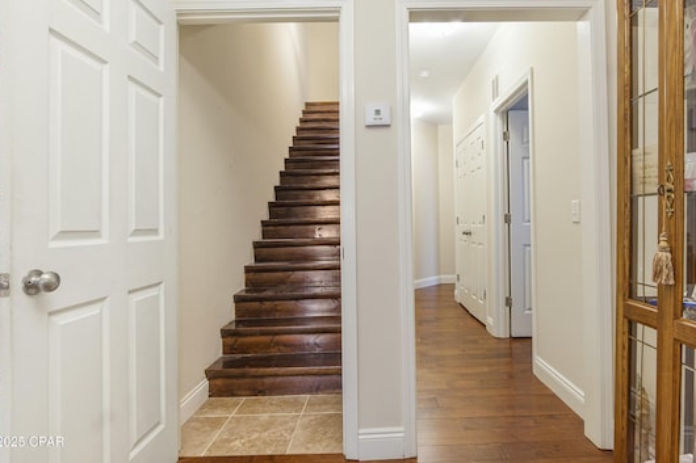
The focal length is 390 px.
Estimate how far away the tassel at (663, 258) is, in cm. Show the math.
Edges: (662, 232), (666, 285)
Physical size ≈ 17.0 cm
Apparent size = √((666 - 662)² + (285 - 232)²) = 53 px
Distance = focal length × physical size / apparent size = 390 × 17.0 / 53 = 125.1 cm
